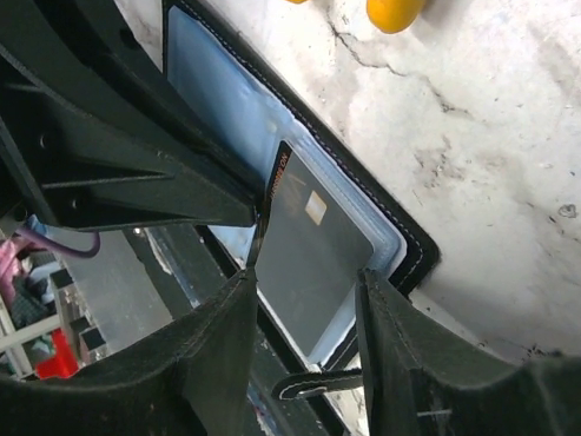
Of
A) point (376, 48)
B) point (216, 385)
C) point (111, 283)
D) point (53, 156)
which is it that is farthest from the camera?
point (111, 283)

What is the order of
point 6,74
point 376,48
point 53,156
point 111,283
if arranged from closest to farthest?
point 376,48 < point 6,74 < point 53,156 < point 111,283

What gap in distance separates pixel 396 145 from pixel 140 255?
12.01 inches

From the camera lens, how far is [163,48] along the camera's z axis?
0.707 ft

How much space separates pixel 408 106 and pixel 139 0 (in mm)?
175

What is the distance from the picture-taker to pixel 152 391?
0.207 ft

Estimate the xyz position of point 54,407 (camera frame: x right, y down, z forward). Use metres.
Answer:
(-0.023, 0.018, 0.046)

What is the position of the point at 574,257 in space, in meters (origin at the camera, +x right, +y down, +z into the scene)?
(0.067, 0.009, 0.103)

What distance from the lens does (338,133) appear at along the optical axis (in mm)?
154

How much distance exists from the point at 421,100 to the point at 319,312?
0.318 feet

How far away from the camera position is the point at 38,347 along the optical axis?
2022mm

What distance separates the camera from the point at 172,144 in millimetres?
170

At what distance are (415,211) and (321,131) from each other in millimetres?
44

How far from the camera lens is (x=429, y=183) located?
13.0 centimetres

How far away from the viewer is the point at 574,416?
0.029 m

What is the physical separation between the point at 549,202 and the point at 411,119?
43 mm

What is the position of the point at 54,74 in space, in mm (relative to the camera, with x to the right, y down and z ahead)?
(-72, -44, 147)

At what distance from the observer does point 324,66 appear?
5.83 inches

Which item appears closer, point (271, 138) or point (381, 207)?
point (381, 207)

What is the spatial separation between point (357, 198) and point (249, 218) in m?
0.052

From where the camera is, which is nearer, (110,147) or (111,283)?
(110,147)

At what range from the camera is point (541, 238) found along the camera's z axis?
0.108 m

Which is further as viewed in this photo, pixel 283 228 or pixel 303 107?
pixel 283 228
